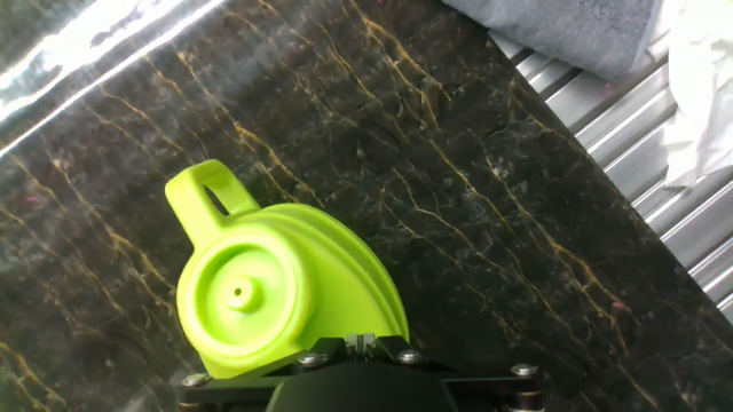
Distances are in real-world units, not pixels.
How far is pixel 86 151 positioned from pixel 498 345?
408 millimetres

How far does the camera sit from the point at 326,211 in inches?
18.26

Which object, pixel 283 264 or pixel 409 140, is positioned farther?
pixel 409 140

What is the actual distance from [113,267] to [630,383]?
47.2cm

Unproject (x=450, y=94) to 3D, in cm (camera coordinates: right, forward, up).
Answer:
(7.1, 45.9, 9.5)

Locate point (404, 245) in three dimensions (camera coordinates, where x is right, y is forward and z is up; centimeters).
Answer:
(3.1, 46.3, -4.0)

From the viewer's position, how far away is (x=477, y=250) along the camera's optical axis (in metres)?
0.461

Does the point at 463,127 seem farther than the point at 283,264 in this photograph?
Yes

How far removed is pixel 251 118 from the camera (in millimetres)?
463

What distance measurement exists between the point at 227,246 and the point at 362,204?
17.3 centimetres

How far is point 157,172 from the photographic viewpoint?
46.6cm

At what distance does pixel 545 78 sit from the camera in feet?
1.505

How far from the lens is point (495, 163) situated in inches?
18.10

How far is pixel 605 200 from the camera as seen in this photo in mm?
459

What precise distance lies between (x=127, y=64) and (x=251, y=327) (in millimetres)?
296

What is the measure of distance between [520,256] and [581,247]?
5.4 cm

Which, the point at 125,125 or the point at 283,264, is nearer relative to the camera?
the point at 283,264

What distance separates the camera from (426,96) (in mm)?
460

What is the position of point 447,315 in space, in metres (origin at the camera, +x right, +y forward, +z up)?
(0.069, 0.463, -0.102)

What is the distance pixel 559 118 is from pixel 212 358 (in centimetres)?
34.5

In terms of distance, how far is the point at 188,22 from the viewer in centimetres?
46.4
